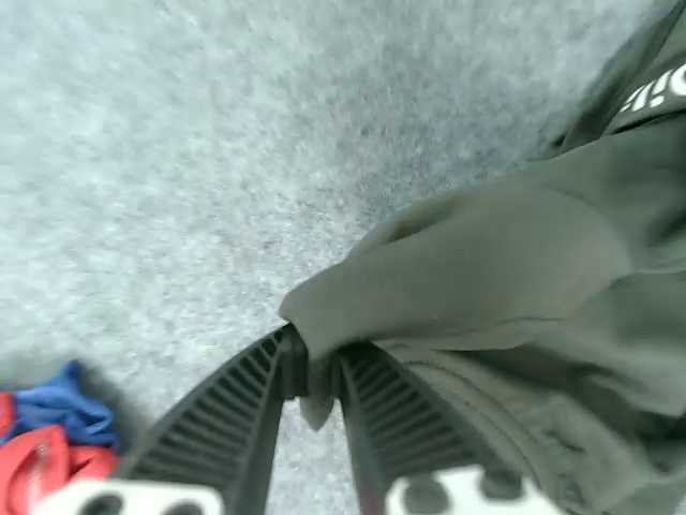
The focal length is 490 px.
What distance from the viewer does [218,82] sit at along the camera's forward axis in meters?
0.220

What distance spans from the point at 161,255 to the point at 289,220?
6.6 centimetres

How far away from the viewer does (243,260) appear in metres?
0.238

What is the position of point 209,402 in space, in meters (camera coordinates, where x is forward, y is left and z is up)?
(0.099, 0.025, -0.030)

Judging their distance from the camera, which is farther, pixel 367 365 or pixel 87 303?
pixel 87 303

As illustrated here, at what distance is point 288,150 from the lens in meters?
0.225

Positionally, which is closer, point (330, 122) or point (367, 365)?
point (367, 365)

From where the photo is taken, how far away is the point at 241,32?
215 mm

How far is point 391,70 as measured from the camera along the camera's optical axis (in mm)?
215

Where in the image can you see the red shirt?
[43, 467]

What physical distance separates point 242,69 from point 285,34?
2.4 cm

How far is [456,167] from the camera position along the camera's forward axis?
22.7cm

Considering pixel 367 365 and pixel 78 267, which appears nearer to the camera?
pixel 367 365

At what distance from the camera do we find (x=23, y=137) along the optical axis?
0.237 metres

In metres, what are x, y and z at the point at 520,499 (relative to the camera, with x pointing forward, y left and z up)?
(0.076, -0.029, -0.038)

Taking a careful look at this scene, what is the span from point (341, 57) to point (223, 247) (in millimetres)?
103

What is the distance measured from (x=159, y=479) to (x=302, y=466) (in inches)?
7.73

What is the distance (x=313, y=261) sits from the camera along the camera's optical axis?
23.7 centimetres

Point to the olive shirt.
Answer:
(515, 279)
